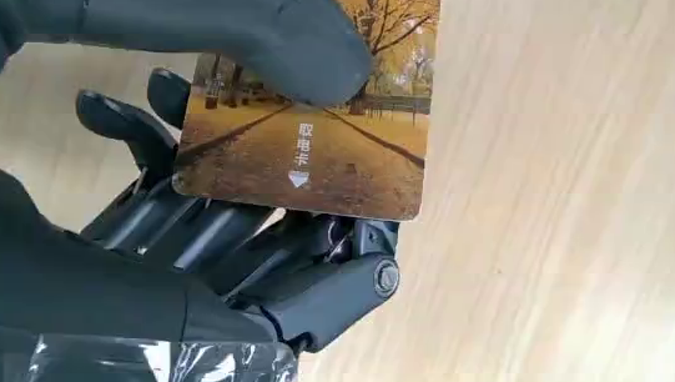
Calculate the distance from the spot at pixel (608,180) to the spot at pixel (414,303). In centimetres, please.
Approximately 12.8 centimetres
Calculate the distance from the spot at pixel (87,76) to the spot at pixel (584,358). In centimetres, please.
Approximately 29.8 centimetres
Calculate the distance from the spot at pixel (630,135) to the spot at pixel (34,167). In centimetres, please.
Approximately 28.2 centimetres
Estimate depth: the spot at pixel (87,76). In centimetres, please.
Approximately 18.7 centimetres
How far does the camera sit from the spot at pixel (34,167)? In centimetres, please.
Approximately 19.2 centimetres
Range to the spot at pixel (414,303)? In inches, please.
Approximately 10.2 inches
